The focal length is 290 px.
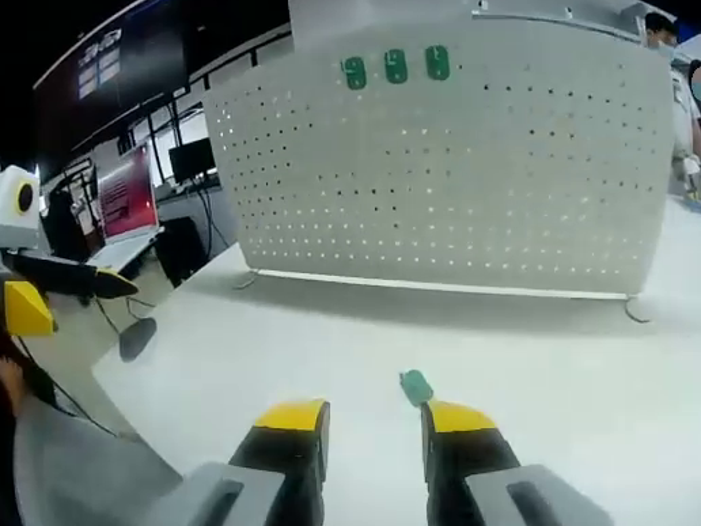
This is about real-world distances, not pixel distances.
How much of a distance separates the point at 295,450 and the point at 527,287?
0.392 metres

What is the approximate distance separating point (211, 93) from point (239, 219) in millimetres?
244

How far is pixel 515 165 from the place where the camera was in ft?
0.933

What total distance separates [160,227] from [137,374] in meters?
0.429

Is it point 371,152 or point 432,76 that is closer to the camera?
point 432,76

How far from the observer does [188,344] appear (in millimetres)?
399

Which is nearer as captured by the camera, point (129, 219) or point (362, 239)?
point (362, 239)

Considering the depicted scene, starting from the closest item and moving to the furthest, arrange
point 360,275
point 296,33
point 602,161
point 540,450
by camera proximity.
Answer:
point 540,450 → point 602,161 → point 360,275 → point 296,33

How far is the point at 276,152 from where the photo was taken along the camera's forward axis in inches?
15.96

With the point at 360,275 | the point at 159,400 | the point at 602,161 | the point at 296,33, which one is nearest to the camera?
the point at 602,161

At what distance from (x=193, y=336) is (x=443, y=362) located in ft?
1.263

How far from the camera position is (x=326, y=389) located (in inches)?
11.58

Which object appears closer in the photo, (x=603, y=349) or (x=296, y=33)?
(x=603, y=349)

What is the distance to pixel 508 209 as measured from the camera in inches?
12.41

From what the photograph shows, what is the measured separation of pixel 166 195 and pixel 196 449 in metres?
3.071

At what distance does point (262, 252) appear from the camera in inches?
20.76

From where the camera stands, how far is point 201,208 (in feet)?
7.450

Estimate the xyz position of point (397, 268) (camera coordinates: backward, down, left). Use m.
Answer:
(-0.427, 0.008, -0.070)

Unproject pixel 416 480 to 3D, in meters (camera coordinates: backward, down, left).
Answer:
(-0.185, 0.182, -0.051)

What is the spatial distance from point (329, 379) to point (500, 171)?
316 millimetres

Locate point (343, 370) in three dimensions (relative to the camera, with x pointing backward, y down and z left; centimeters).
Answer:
(-31.6, 12.4, 1.0)

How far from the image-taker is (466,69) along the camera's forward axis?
25.1 centimetres

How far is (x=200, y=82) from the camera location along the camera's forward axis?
3.640 meters
